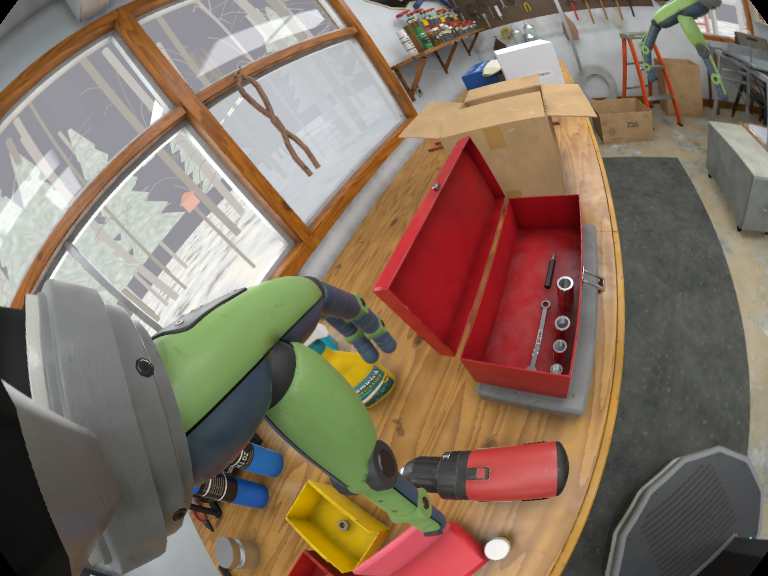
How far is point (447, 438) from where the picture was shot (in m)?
0.465

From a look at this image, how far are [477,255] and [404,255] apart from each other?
9.12 inches

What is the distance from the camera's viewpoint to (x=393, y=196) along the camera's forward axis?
122.0 centimetres

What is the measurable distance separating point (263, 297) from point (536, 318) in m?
0.511

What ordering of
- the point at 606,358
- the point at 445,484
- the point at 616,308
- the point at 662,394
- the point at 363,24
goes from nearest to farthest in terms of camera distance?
the point at 445,484
the point at 606,358
the point at 616,308
the point at 662,394
the point at 363,24

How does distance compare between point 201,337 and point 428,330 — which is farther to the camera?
point 428,330

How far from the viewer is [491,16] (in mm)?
1974

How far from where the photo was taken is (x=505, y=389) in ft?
1.406

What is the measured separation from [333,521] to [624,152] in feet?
9.755

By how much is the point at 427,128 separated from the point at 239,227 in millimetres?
8275

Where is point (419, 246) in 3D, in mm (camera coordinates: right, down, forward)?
(52, -61, 408)

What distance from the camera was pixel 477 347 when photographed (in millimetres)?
455

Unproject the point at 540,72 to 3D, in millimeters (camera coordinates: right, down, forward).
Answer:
(783, -1079, 956)

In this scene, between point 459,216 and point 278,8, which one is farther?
point 278,8

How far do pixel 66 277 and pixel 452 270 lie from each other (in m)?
8.488

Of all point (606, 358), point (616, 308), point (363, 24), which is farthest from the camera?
point (363, 24)

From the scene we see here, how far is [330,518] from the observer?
0.444m

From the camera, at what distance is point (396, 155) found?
1413mm

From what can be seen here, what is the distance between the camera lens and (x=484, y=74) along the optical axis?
136.6 centimetres

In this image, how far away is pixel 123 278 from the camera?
5.440 m

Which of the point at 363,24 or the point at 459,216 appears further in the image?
the point at 363,24

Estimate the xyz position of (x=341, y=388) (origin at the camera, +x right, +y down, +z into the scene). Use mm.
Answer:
(-13, 31, 83)

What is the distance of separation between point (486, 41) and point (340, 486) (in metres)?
3.949
